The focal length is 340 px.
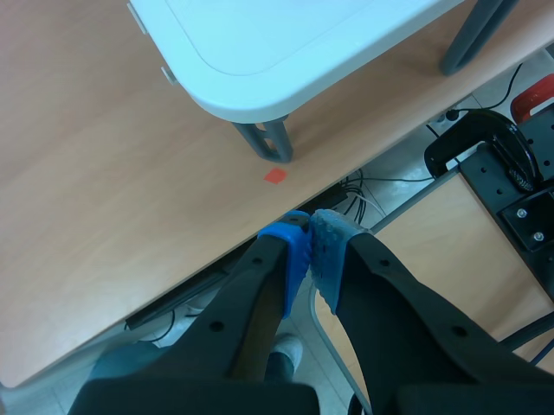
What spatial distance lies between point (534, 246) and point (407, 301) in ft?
1.26

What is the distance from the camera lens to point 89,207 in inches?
18.75

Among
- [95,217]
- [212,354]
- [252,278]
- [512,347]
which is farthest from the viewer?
[95,217]

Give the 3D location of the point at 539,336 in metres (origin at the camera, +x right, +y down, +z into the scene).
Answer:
(0.286, 0.135, 0.371)

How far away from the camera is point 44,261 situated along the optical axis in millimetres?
478

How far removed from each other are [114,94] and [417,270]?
1.554 ft

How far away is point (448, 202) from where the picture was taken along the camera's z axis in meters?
0.40

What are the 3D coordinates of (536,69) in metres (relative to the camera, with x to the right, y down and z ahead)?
(0.776, -0.440, 1.020)

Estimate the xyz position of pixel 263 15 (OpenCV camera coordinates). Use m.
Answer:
(-0.011, -0.130, 0.219)

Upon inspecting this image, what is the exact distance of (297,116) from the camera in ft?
1.46

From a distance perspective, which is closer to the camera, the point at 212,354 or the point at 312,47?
the point at 212,354

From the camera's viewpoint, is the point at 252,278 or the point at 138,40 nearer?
the point at 252,278

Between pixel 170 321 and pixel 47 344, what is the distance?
0.63 m

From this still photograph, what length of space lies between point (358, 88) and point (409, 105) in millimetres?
67

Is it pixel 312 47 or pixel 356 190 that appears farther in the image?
pixel 356 190

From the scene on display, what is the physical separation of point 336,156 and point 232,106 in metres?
0.24

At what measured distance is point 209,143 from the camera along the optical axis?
46.0 centimetres

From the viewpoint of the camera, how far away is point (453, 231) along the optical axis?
39.4 cm

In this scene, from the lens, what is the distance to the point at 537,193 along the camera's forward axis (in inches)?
14.36

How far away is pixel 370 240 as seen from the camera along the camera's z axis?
0.336 feet

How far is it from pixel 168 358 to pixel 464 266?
404 mm

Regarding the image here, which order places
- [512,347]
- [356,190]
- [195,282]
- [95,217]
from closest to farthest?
[512,347]
[95,217]
[195,282]
[356,190]

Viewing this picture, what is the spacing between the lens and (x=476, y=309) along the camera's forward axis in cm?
38.4
